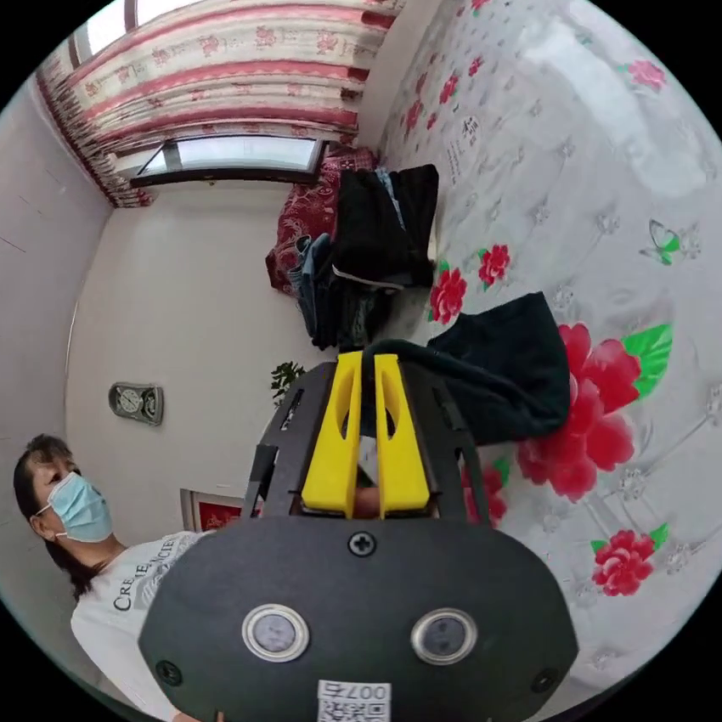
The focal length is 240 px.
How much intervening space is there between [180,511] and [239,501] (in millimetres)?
472

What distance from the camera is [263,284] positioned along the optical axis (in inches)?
56.60

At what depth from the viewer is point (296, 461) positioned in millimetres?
69

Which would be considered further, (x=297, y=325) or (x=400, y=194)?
(x=297, y=325)

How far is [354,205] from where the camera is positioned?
47.7 cm

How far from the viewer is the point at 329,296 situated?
0.691 m

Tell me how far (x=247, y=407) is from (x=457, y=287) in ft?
4.525

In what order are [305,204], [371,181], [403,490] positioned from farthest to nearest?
[305,204], [371,181], [403,490]

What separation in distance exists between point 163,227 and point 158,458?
5.551 feet

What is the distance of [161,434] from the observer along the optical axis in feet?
3.972

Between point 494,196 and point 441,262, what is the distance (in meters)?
0.193

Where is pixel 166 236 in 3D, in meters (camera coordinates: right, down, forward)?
(-1.430, -0.921, 1.250)

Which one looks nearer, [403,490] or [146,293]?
[403,490]

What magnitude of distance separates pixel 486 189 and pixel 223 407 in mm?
1608

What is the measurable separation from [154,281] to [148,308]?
0.199 meters

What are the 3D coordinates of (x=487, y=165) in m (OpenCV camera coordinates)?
(0.245, -0.371, 0.324)

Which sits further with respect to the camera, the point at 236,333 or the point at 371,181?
the point at 236,333

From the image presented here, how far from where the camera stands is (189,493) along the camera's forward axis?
1.303 meters

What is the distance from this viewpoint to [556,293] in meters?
0.218

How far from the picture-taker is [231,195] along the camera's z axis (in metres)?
1.400

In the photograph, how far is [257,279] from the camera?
1.430 meters

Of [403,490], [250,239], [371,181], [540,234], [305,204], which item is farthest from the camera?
[250,239]

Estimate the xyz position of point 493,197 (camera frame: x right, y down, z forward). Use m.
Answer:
(0.234, -0.283, 0.319)
